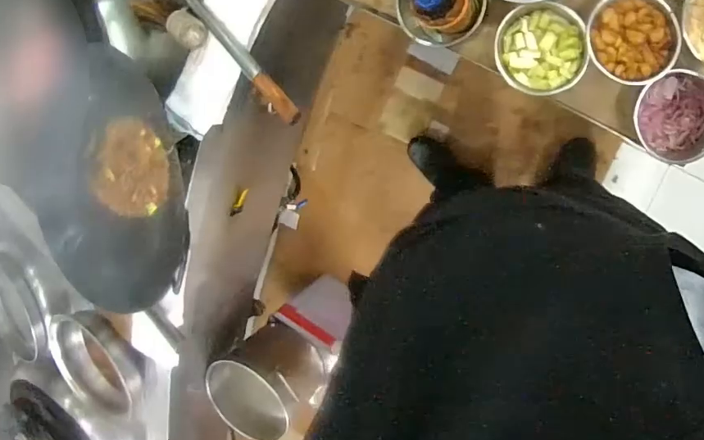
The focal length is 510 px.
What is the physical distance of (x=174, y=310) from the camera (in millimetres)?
1002

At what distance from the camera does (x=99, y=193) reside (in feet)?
2.83

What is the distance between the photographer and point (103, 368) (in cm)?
120.8

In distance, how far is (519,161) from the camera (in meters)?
1.38
